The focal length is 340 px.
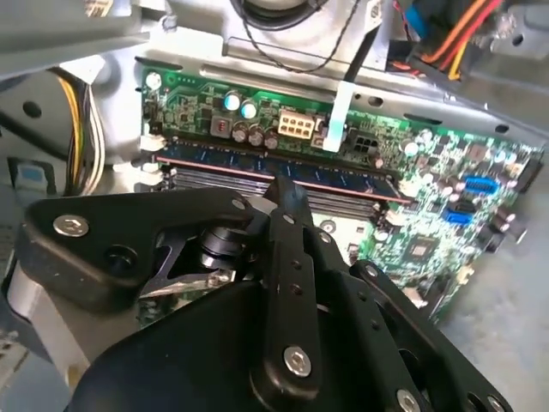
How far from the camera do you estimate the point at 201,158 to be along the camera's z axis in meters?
0.176

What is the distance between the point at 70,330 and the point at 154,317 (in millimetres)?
222

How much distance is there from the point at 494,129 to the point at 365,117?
87 millimetres

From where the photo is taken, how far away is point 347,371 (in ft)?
0.236

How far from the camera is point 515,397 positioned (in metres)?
0.209

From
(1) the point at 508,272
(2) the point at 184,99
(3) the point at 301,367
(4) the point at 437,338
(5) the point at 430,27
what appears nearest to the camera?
(3) the point at 301,367

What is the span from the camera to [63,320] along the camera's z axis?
6.2 cm

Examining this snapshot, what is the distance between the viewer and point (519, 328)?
213mm

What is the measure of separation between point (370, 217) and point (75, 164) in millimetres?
184

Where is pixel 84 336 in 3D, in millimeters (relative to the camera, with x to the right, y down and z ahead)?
(-34, 24, 61)

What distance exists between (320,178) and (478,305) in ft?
0.551

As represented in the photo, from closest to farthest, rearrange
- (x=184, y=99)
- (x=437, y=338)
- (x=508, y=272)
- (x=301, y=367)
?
(x=301, y=367) < (x=437, y=338) < (x=184, y=99) < (x=508, y=272)

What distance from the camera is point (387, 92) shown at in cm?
19.7

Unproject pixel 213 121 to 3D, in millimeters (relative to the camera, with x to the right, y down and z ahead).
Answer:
(-33, -46, 185)

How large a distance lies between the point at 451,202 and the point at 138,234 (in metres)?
0.206

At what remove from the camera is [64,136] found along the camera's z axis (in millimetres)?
203

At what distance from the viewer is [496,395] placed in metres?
0.080

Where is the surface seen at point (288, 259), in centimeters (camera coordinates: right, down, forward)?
(0.4, 1.5, 9.2)

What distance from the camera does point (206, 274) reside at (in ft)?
0.342

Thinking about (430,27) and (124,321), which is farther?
(430,27)

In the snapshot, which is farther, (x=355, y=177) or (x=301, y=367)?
(x=355, y=177)

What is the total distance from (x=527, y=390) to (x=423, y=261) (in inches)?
3.72

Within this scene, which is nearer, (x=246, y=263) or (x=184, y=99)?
(x=246, y=263)
